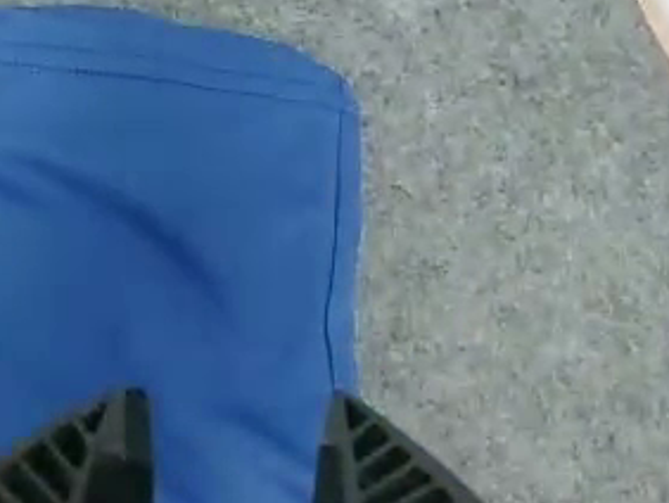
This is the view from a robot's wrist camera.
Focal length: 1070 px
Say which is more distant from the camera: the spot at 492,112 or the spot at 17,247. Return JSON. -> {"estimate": "spot at 492,112"}
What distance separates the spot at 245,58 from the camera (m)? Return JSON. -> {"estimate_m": 0.352}
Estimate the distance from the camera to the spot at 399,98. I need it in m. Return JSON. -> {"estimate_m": 0.431}
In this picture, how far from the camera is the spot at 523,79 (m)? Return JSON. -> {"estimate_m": 0.457}
